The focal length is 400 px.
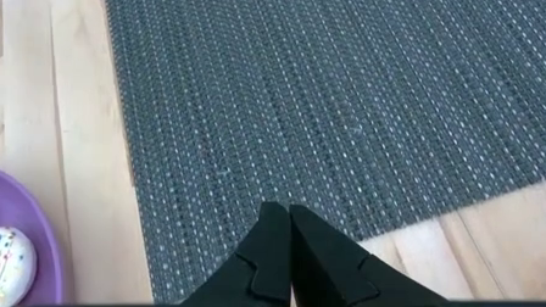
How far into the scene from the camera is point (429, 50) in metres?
0.235

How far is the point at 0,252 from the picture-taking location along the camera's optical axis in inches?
8.17

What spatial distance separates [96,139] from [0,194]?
0.212ft

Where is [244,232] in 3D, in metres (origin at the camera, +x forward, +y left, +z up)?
(0.210, 0.015, -0.042)

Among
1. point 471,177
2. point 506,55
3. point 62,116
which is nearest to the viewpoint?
point 471,177

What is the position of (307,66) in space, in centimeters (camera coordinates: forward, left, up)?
(24.4, -2.1, 5.3)

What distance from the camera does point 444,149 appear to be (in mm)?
211

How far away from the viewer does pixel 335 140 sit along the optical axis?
0.729ft

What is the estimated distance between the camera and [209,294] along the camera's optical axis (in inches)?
2.38

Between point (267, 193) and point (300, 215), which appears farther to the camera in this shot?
point (267, 193)

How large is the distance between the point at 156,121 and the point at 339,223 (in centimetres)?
12.8

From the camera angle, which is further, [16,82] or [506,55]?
[16,82]

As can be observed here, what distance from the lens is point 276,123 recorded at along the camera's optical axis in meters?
0.232

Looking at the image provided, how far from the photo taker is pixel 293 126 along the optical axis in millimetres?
230

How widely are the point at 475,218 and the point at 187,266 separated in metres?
0.146

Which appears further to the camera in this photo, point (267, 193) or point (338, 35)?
point (338, 35)

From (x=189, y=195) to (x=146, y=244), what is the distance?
0.035 metres

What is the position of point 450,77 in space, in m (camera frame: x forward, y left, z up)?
(0.227, -0.099, 0.043)

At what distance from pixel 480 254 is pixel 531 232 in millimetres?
26

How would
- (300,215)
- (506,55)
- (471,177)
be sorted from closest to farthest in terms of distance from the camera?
(300,215), (471,177), (506,55)

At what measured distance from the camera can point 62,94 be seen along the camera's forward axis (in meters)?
0.268

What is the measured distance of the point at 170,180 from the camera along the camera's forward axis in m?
0.229

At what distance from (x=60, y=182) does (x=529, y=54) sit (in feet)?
0.933
